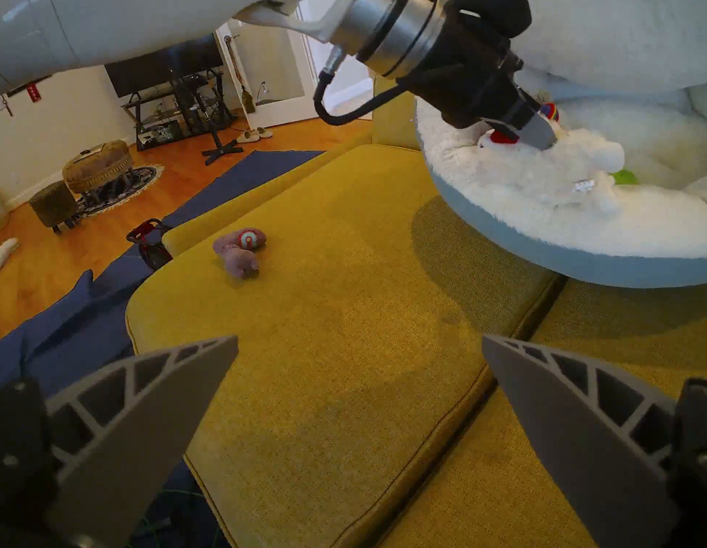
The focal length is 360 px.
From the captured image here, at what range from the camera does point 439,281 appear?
0.461m

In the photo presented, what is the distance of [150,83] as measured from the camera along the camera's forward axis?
12.287ft

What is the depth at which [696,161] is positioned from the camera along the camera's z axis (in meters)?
0.378

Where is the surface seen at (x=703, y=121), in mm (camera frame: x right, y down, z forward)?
(486, -203, 379)

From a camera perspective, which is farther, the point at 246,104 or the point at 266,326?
the point at 246,104

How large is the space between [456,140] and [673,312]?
311 mm

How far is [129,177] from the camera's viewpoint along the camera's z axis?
10.212 ft

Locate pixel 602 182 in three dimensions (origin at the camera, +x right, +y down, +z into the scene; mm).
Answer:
(222, -79, 286)

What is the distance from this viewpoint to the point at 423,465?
1.147 feet

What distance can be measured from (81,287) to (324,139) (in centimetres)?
207.4

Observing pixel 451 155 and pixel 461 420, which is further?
pixel 451 155

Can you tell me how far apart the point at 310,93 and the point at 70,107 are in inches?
117.39

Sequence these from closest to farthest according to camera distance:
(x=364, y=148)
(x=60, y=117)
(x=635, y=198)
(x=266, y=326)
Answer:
(x=635, y=198), (x=266, y=326), (x=364, y=148), (x=60, y=117)

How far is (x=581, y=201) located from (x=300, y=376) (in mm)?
343

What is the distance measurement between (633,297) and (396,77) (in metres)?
0.354

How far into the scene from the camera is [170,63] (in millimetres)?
3513

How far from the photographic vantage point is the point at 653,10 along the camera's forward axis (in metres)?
0.260

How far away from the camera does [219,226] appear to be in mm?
796

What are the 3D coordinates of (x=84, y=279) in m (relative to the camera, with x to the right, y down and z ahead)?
(-1.493, 0.047, 1.832)

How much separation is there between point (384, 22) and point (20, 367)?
2.184 m

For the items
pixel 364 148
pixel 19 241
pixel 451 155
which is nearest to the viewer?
pixel 451 155

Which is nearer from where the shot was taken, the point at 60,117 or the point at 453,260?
the point at 453,260

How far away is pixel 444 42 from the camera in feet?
0.746
